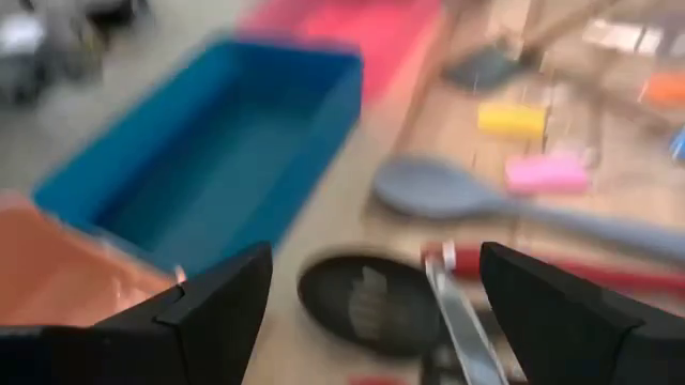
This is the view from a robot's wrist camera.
how far sideways is the grey handle near [645, 236] from the tool tip
No need to be exact.
0.17 meters to the right
What's the distance between the gripper's fingertips and the red handle near [617, 279]? No need to be exact.
0.17 meters
how far forward must the claw go to be level with the grey handle near [645, 236]
No need to be exact.
0.09 meters
